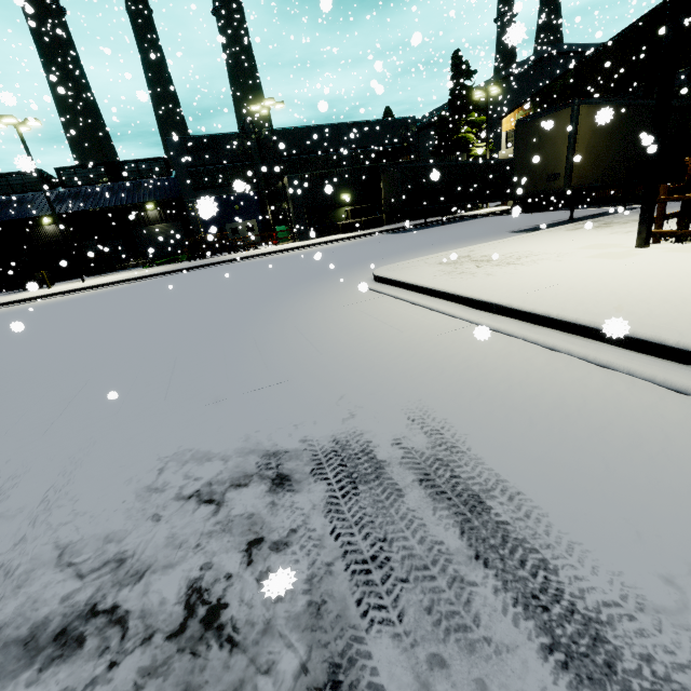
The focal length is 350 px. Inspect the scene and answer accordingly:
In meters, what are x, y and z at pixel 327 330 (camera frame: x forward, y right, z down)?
(6.29, -0.32, -0.27)

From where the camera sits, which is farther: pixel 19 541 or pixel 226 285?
pixel 226 285

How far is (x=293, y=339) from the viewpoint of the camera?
6.15m

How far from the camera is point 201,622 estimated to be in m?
1.88

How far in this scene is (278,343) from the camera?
6.05m

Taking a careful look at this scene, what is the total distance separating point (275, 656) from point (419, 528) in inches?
40.4

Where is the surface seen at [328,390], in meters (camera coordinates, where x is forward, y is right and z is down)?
(4.15, -0.20, 0.54)

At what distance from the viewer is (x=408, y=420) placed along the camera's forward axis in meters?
3.31

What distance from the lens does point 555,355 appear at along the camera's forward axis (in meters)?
4.07

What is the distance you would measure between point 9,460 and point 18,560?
1.90m

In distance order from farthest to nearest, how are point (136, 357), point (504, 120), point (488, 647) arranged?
point (504, 120) > point (136, 357) > point (488, 647)

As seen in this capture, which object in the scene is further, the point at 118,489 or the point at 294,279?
the point at 294,279

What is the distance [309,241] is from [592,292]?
24.4 m

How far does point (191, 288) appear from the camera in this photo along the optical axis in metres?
14.5

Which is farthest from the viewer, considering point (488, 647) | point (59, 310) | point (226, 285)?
point (59, 310)

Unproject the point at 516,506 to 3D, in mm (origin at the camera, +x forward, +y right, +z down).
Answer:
(2244, 1112, 1048)

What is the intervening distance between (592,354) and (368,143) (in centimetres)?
3882

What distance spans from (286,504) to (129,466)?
1817mm

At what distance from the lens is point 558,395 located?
3311 mm

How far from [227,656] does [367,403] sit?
7.74 ft

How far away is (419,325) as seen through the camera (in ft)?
19.1

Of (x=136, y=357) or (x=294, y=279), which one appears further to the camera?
(x=294, y=279)

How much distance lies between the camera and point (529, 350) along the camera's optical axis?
14.1 feet
